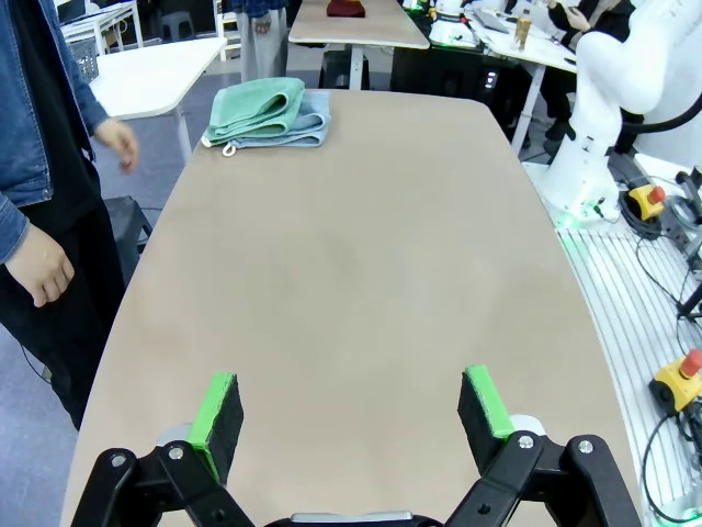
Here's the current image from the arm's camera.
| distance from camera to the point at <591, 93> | 63.2 centimeters |
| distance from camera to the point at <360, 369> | 40.1 centimeters |
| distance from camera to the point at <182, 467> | 8.3 centimeters |
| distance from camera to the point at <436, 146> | 69.1 centimeters |
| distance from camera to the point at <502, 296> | 47.1 centimeters |
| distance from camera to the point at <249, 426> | 35.4 centimeters |
